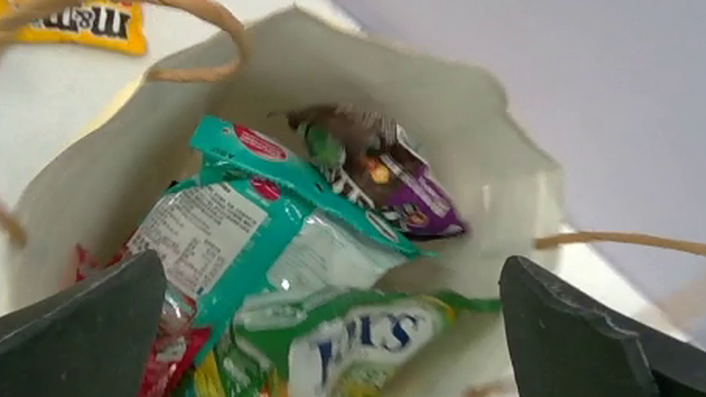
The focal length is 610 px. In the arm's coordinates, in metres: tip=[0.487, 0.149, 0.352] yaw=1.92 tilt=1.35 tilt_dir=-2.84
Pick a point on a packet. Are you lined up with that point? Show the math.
Packet: pixel (299, 368)
Spot straight below the gripper: (284, 352)
Offset right in the picture ≈ 0.006 m
Offset up in the picture ≈ -0.006 m
Picture right, in the arm's axes = (cos(yaw), sin(yaw)) = (cos(1.92), sin(1.92)) = (-0.342, 0.940)
Picture up, in the arm's axes = (-sin(yaw), cos(yaw)) = (-0.940, -0.342)
Move = offset right × picture right + offset up × picture up = 0.006 × (-0.342, 0.940) + (-0.006) × (-0.940, -0.342) = (0.004, 0.008) m
Goal = tip + move = (0.487, 0.149) + (0.004, 0.008) = (0.491, 0.157) m
Length of the move = √(0.004² + 0.008²) = 0.009 m
Lined up (within 0.02 m)? 0.009 < 0.02, so yes
